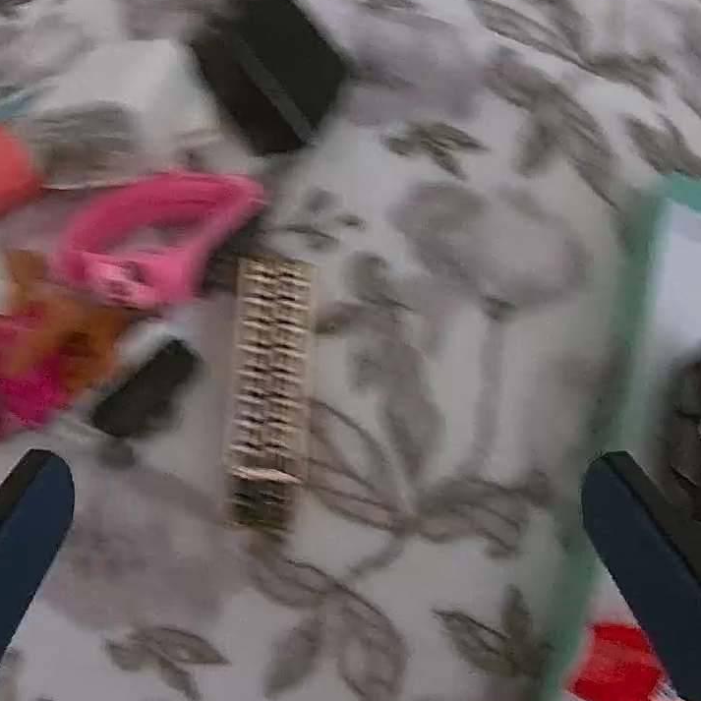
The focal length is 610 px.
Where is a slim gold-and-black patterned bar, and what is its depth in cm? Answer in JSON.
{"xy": [270, 390], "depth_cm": 17.2}
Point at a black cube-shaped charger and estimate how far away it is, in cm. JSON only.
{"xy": [268, 78], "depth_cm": 18.1}
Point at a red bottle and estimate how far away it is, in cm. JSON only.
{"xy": [617, 671], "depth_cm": 13.4}
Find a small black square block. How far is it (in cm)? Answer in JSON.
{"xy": [146, 402], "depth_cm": 17.1}
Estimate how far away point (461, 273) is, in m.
0.20
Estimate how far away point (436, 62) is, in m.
0.22
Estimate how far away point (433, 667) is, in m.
0.16
